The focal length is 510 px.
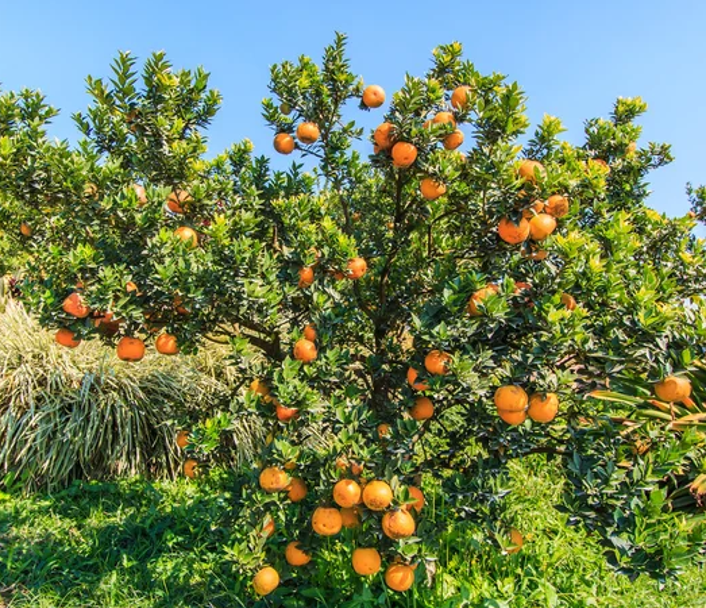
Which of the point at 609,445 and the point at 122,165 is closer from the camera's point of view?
the point at 609,445

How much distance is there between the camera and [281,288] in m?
2.28

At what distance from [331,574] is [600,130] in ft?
9.89

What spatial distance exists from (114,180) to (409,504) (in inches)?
73.4

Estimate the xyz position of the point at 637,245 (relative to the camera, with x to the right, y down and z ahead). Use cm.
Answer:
(119, -25, 216)

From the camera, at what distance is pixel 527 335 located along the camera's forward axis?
7.24 ft

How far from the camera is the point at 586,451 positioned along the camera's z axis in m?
2.14

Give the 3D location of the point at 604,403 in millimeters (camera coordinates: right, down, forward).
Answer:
(1099, 435, 2262)

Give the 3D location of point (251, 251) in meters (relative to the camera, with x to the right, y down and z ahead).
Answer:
(-0.42, -0.22, 2.14)

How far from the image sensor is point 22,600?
2.64 metres

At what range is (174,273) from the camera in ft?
6.85

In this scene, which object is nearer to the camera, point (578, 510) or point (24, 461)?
point (578, 510)

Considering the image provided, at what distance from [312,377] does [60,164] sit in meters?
1.36

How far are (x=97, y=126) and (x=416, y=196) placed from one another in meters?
1.54

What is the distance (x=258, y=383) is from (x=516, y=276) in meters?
1.21

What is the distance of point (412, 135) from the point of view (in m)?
2.18

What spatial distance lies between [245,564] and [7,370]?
11.5 feet

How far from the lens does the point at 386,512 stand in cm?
197

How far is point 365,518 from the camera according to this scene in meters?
2.02

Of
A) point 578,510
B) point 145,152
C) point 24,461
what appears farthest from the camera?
point 24,461

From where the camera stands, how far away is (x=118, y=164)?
218 cm

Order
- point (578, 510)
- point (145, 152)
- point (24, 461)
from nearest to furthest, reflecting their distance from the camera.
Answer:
point (578, 510)
point (145, 152)
point (24, 461)
